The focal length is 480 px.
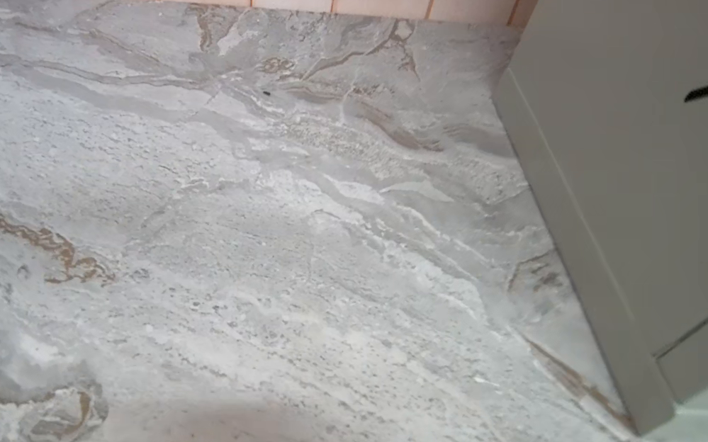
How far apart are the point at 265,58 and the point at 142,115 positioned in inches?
3.65

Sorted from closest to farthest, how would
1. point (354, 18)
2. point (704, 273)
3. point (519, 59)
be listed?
point (704, 273) → point (519, 59) → point (354, 18)

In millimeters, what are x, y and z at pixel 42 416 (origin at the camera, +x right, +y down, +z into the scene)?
(-107, 62, 141)

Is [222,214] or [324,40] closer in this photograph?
[222,214]

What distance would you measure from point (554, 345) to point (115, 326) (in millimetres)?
179

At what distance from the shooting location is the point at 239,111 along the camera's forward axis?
0.279 meters

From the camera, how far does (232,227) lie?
21.8 cm

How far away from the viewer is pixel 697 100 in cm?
19.0

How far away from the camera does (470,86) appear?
1.117ft

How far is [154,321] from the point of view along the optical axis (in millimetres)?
175

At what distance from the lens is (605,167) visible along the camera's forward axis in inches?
8.93

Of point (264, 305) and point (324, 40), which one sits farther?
point (324, 40)

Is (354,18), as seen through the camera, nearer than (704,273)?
No

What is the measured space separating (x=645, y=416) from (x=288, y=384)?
13.1 cm

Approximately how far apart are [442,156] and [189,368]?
179mm

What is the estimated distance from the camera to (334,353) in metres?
0.183

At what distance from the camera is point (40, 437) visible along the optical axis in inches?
5.36

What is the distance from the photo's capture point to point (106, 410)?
147mm

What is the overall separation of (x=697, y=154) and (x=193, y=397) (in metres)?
0.188

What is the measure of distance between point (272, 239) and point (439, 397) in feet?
0.316

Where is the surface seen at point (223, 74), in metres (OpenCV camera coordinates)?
(-0.081, -0.081, 0.300)

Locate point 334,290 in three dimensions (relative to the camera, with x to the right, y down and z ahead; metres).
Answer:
(-0.010, 0.029, 0.205)

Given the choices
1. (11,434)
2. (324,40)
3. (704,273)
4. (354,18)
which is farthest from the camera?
(354,18)
